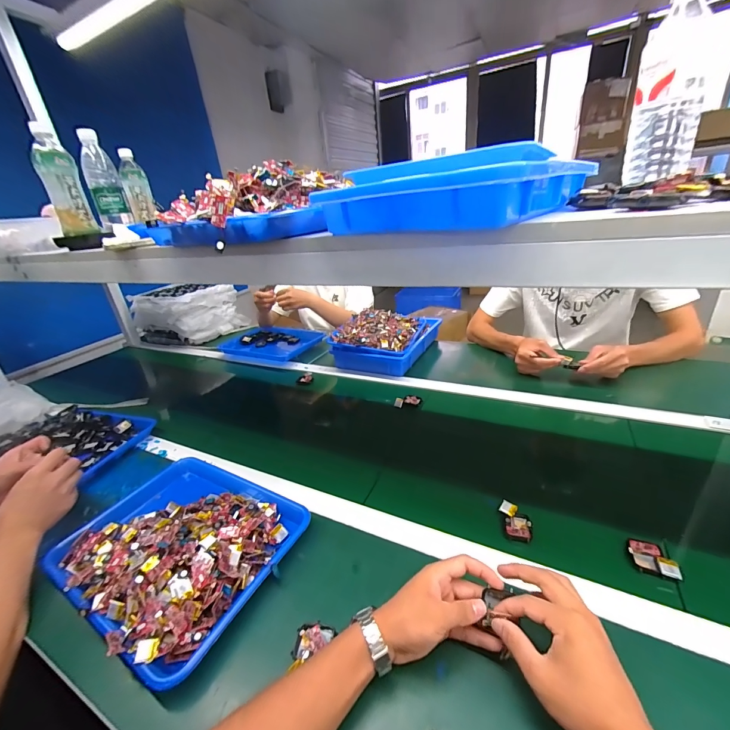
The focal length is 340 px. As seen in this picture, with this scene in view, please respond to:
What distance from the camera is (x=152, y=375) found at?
1.349 meters

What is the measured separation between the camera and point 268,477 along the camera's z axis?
813 millimetres

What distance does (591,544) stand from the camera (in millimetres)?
455

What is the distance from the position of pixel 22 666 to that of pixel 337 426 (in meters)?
1.136

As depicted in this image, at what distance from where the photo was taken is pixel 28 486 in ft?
1.668

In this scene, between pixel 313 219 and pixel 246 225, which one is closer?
pixel 246 225

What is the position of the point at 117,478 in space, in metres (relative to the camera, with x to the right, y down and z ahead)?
(-0.493, 0.226, 0.680)

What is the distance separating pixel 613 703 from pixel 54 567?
2.206ft

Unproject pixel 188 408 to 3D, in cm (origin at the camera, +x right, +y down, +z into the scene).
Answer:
(-80.6, 20.0, 155.8)

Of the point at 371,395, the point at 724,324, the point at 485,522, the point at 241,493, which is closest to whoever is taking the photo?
the point at 485,522

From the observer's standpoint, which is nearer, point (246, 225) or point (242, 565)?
point (246, 225)

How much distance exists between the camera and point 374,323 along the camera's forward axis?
1.079 metres

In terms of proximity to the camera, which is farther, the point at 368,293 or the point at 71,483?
the point at 368,293

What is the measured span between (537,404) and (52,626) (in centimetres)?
91.5

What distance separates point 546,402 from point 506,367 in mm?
158

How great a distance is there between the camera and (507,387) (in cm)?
89.0

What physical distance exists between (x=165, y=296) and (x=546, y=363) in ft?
4.200

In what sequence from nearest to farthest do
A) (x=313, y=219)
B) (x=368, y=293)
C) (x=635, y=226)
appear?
1. (x=635, y=226)
2. (x=313, y=219)
3. (x=368, y=293)

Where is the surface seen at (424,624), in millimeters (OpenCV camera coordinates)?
(59, 257, 338)

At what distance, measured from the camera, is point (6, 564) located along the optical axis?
466mm

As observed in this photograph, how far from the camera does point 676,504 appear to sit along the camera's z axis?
977mm

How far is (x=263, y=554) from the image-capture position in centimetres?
47.4

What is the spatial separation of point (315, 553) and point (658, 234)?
1.704ft
